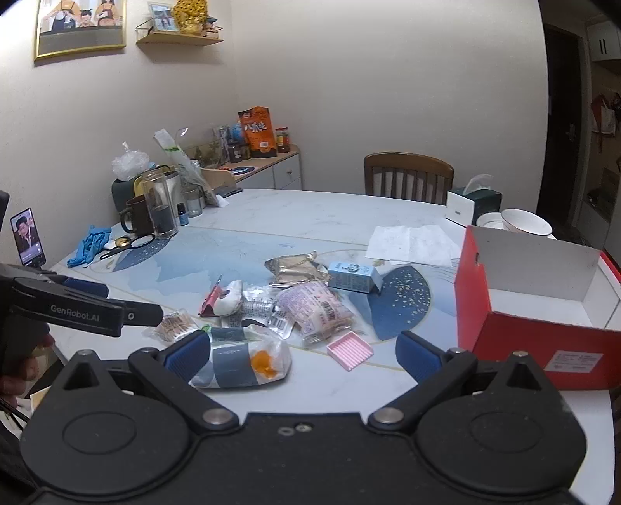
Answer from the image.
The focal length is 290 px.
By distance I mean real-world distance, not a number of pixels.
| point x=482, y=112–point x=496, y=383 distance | 144 centimetres |
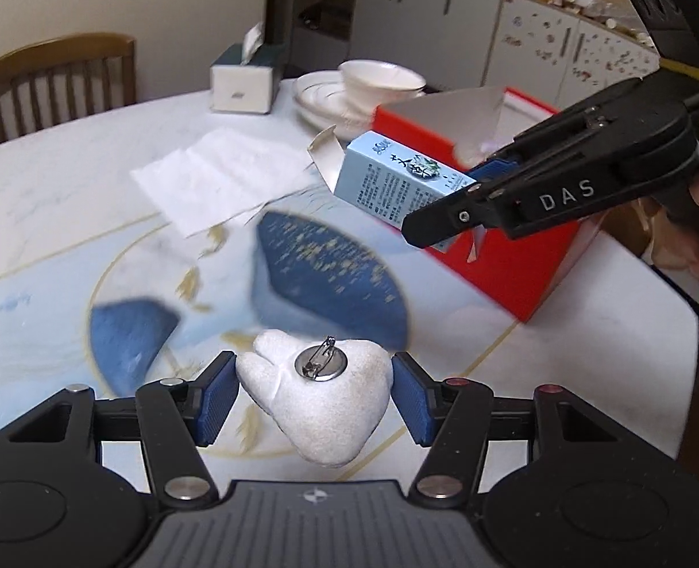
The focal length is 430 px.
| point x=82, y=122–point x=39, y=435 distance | 61 centimetres |
